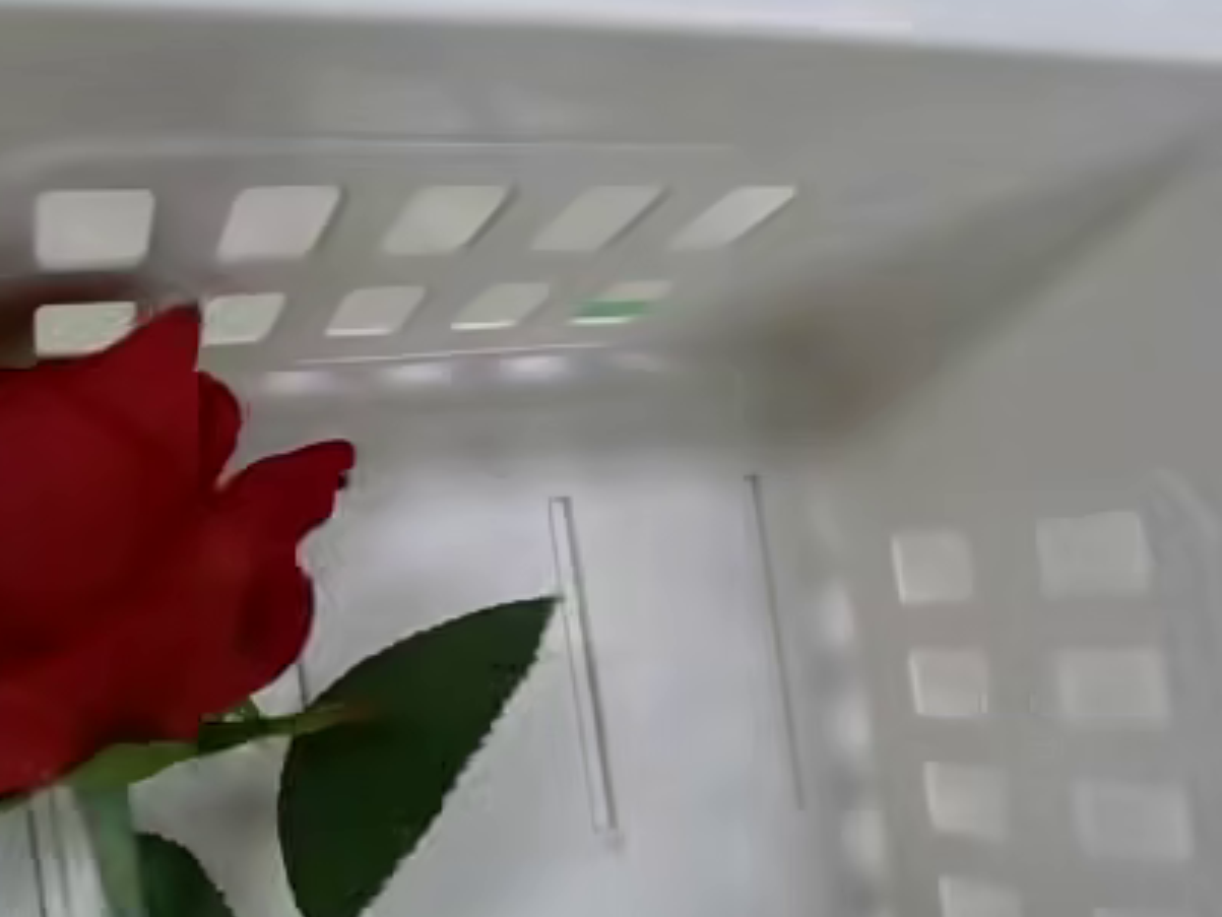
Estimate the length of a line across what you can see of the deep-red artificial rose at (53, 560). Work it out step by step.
Physical size ≈ 5.1 cm
Endpoints: (29, 369), (79, 758)
Size in pixels = √((79 - 29)² + (758 - 369)²) = 392 px
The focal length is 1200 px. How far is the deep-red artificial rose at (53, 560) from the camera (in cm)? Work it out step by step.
Depth = focal length · physical size / size in pixels = 1200 · 5.1 / 392 = 15.6 cm
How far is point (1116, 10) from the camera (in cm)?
16.6
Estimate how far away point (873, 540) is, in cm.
27.2
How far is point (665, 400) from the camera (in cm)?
26.3
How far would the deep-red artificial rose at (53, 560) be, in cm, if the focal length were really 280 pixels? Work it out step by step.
Depth = focal length · physical size / size in pixels = 280 · 5.1 / 392 = 3.6 cm
